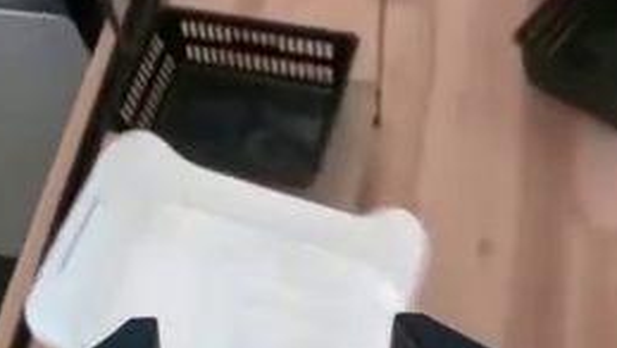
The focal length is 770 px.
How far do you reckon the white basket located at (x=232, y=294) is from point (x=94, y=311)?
9 cm
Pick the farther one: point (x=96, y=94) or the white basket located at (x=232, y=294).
point (x=96, y=94)
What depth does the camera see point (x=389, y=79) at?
65 cm
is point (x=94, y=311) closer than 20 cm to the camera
no
